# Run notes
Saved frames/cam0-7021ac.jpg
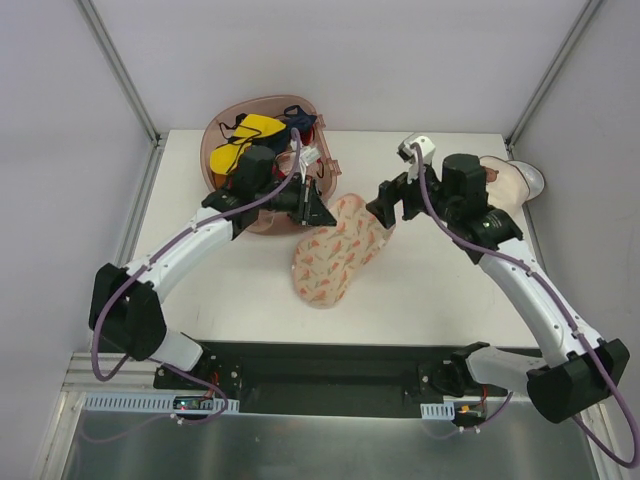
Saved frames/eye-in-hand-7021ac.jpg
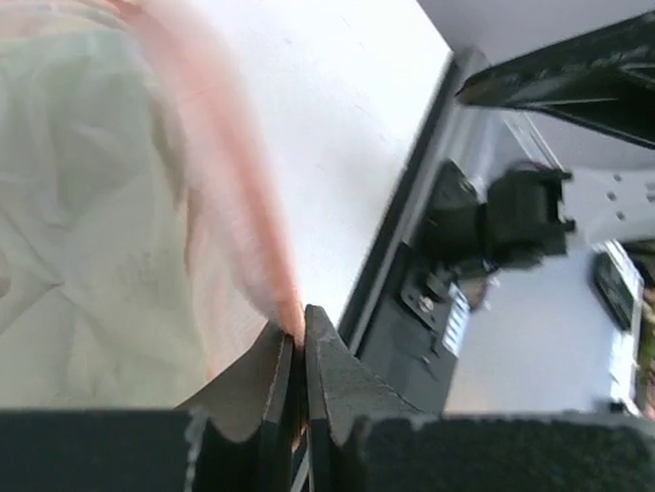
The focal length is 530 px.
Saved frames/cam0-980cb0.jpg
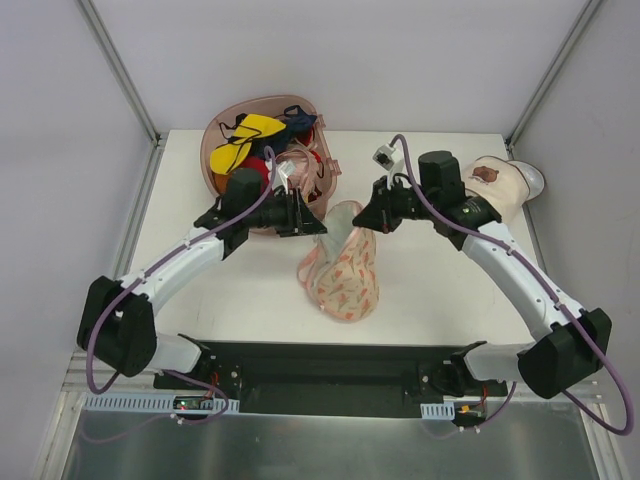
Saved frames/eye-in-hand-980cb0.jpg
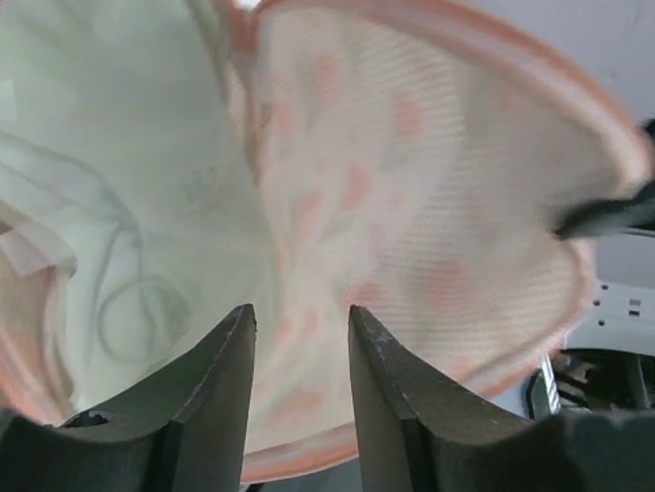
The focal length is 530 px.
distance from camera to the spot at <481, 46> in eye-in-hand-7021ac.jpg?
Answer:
29.2 inches
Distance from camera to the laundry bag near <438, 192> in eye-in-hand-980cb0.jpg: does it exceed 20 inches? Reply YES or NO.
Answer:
NO
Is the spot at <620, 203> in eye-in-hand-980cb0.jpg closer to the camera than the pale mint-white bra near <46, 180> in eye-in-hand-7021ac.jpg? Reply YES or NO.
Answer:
YES
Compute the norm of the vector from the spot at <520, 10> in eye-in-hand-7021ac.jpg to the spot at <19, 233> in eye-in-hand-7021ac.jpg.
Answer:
25.5 inches
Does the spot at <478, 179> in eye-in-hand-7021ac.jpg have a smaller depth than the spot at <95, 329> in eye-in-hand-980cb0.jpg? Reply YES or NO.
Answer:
NO
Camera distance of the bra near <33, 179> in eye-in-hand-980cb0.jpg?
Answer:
10.8 inches
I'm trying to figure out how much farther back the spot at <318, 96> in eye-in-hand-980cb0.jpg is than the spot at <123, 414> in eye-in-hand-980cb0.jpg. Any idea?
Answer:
6.2 inches
